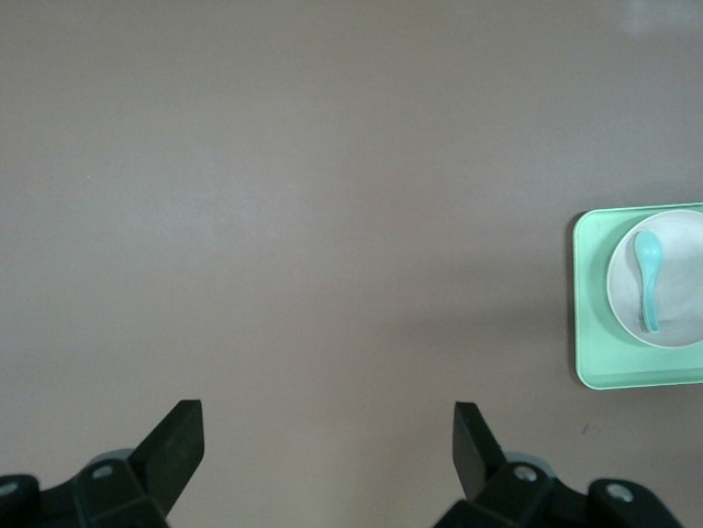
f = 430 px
Q: camera to the tray at (584, 369) distance pls
A: ~629mm
Q: camera to the point at (653, 110) distance pls
A: ~608mm
Q: camera to the point at (357, 31) distance pls
A: ~598mm
Q: camera to the point at (79, 510) distance pls
A: ~93mm
Q: camera to the point at (303, 326) distance pls
A: ~626mm
Q: camera to the point at (687, 178) distance pls
A: ~615mm
